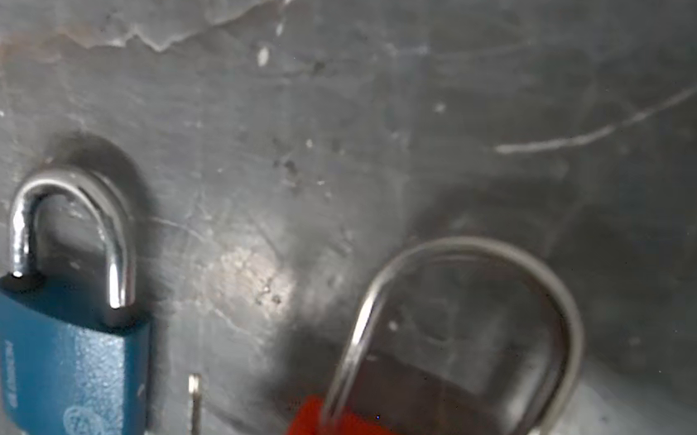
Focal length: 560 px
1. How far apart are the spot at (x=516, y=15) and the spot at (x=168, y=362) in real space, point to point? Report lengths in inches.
Around 3.4 inches.
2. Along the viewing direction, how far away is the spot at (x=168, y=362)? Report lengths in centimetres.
It's about 11.6 centimetres away.
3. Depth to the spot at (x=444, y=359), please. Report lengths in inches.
Roughly 4.0 inches.
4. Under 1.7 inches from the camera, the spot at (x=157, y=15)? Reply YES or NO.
NO
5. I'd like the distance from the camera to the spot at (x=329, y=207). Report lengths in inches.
The camera is 3.9 inches from the spot at (x=329, y=207).
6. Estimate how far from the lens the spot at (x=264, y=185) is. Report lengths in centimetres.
9.9 centimetres or so.
